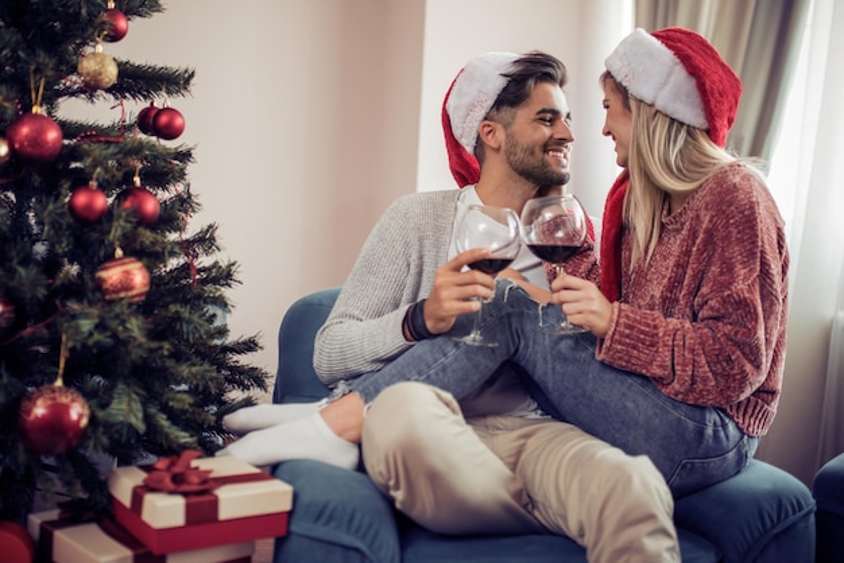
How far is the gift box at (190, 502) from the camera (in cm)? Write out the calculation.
Edge pixels: (113, 512), (291, 487)
True size: about 27.1 cm
Apparent size = sqrt((291 - 113)^2 + (512 - 487)^2) = 180 px
Focal length: about 860 px
Distance = focal length * true size / apparent size = 860 * 27.1 / 180 = 129.5 cm
